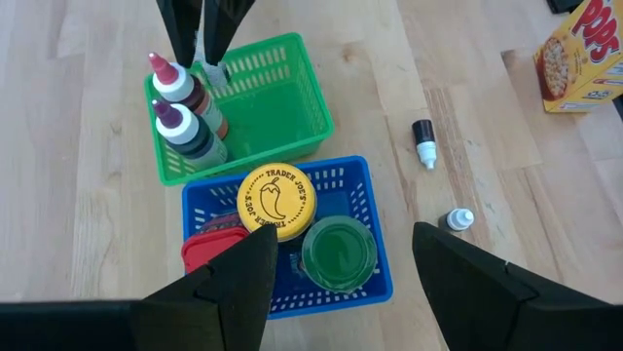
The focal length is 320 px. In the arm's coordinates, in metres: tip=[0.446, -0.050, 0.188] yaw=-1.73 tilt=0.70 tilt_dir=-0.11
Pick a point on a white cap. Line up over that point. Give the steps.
White cap: at (459, 219)
Going straight down, the gripper lands at: (338, 258)
Gap right in the image ≈ 0.101 m
Gap up in the image ≈ 0.035 m
Image right, in the arm's axes = (cos(yaw), sin(yaw)) = (cos(-1.73), sin(-1.73)) = (-0.159, -0.987)
Image up, in the arm's axes = (-sin(yaw), cos(yaw)) = (0.987, -0.159)
Move = gap right * image right + gap up * image up = 0.101 * (-0.159, -0.987) + 0.035 * (0.987, -0.159) = (0.018, -0.105) m
Goal = tip + move = (0.446, -0.050) + (0.018, -0.105) = (0.464, -0.155) m
Distance to move = sqrt(0.018^2 + (-0.105)^2) = 0.107 m
Already lined up (within 0.02 m)? 0.107 >= 0.02, so no
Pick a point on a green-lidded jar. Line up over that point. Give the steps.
Green-lidded jar: at (338, 244)
Going straight down, the gripper lands at: (338, 258)
Gap right in the image ≈ 0.000 m
Gap up in the image ≈ 0.007 m
Image right, in the arm's axes = (cos(yaw), sin(yaw)) = (cos(-1.73), sin(-1.73)) = (-0.159, -0.987)
Image up, in the arm's axes = (-sin(yaw), cos(yaw)) = (0.987, -0.159)
Move = gap right * image right + gap up * image up = 0.000 * (-0.159, -0.987) + 0.007 * (0.987, -0.159) = (0.007, -0.001) m
Goal = tip + move = (0.446, -0.050) + (0.007, -0.001) = (0.453, -0.051) m
Distance to move = sqrt(0.007^2 + (-0.001)^2) = 0.007 m
Already lined up (within 0.02 m)? 0.007 < 0.02, so yes
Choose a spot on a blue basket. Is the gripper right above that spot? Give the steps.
Blue basket: at (338, 175)
Going straight down, the gripper lands at: (338, 258)
Gap right in the image ≈ 0.004 m
Gap up in the image ≈ 0.076 m
Image right, in the arm's axes = (cos(yaw), sin(yaw)) = (cos(-1.73), sin(-1.73)) = (-0.159, -0.987)
Image up, in the arm's axes = (-sin(yaw), cos(yaw)) = (0.987, -0.159)
Move = gap right * image right + gap up * image up = 0.004 * (-0.159, -0.987) + 0.076 * (0.987, -0.159) = (0.074, -0.016) m
Goal = tip + move = (0.446, -0.050) + (0.074, -0.016) = (0.520, -0.066) m
Distance to move = sqrt(0.074^2 + (-0.016)^2) = 0.076 m
Lined up (within 0.02 m)? 0.076 >= 0.02, so no
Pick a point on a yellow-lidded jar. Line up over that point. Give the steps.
Yellow-lidded jar: at (275, 193)
Going straight down, the gripper lands at: (338, 258)
Gap right in the image ≈ -0.038 m
Gap up in the image ≈ 0.039 m
Image right, in the arm's axes = (cos(yaw), sin(yaw)) = (cos(-1.73), sin(-1.73)) = (-0.159, -0.987)
Image up, in the arm's axes = (-sin(yaw), cos(yaw)) = (0.987, -0.159)
Move = gap right * image right + gap up * image up = -0.038 * (-0.159, -0.987) + 0.039 * (0.987, -0.159) = (0.045, 0.031) m
Goal = tip + move = (0.446, -0.050) + (0.045, 0.031) = (0.491, -0.019) m
Distance to move = sqrt(0.045^2 + 0.031^2) = 0.055 m
Already lined up (within 0.02 m)? 0.055 >= 0.02, so no
